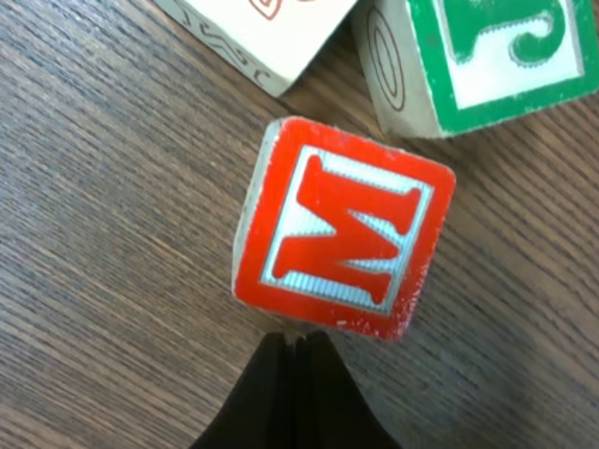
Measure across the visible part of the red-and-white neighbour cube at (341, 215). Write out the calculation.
Real size: about 3.0 cm
Endpoints: (308, 321), (366, 140)
Size in pixels = sqrt((366 - 308)^2 + (321 - 140)^2) = 190 px
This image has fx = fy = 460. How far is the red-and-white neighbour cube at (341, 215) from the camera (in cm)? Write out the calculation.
Distance from the camera = focal length * real size / size in pixels = 460 * 3.0 / 190 = 7.3 cm
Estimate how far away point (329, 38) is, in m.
0.098
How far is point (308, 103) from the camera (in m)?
0.099
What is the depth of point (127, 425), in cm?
10.4
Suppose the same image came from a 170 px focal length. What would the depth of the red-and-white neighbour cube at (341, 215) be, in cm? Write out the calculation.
Distance from the camera = focal length * real size / size in pixels = 170 * 3.0 / 190 = 2.7 cm
